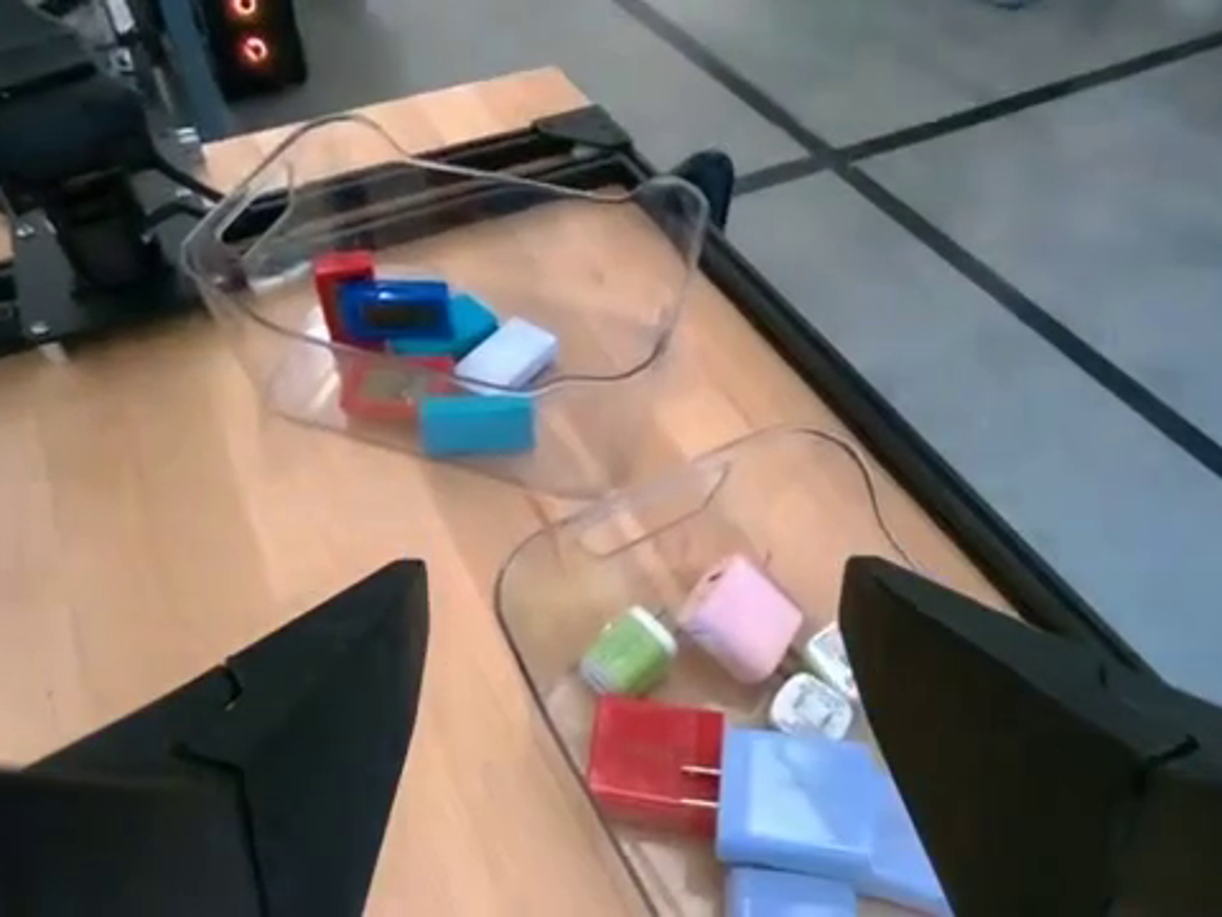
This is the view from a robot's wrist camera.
After rotating the photo 90 degrees counterclockwise, is the teal block near (x=472, y=317) higher or lower than the pink charger?
A. lower
B. higher
Answer: A. lower
Sweeping upward from the bottom border of the picture, would the pink charger be reached after the teal block near (x=472, y=317)?
A. yes
B. no
Answer: B. no
If a robot misplaced the teal block near (x=472, y=317) onto the pink charger's location, which direction in the image fixes it, left or right?
A. left
B. right
Answer: A. left
Suppose a sound pulse were emitted from the camera. Which would it hit later, the teal block near (x=472, y=317) or the red block near (x=658, y=739)?
A. the red block
B. the teal block
Answer: B. the teal block
